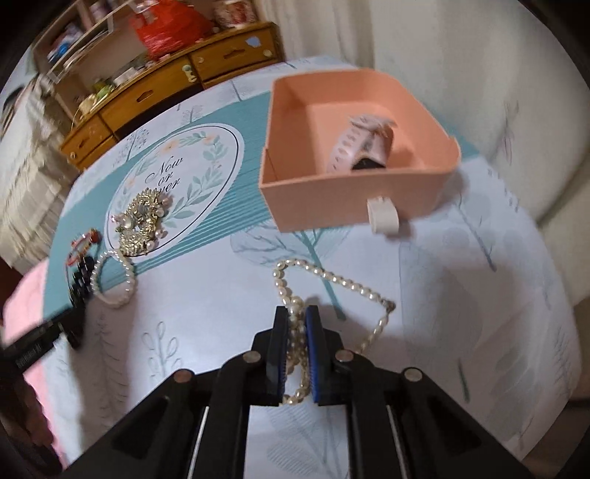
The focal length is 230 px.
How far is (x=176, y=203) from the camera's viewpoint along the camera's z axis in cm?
19.5

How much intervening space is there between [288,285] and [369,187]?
7.7 cm

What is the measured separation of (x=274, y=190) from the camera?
0.12 m

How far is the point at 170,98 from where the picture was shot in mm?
691

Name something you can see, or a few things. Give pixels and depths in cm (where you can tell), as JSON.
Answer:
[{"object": "pearl necklace", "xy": [332, 280]}, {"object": "pink watch", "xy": [364, 147], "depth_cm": 11.6}, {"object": "open peach box", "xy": [354, 206], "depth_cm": 13.2}]

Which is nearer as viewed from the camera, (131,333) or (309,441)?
(309,441)

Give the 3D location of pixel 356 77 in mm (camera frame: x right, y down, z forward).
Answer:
(67, -197, 188)

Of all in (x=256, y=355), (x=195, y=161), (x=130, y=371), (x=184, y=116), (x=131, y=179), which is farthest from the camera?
(x=184, y=116)

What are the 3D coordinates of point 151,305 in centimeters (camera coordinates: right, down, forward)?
(-11.7, 4.2, 15.2)

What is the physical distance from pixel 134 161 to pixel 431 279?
0.40 m

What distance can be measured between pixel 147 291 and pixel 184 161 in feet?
0.50

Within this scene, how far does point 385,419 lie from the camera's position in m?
0.05

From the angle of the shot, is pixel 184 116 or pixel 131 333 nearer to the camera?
pixel 131 333

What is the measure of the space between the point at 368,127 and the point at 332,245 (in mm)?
80

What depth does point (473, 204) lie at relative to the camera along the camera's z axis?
0.467ft

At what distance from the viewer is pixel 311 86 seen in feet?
0.66

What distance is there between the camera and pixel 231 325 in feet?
0.45

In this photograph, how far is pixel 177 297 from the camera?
0.15 metres
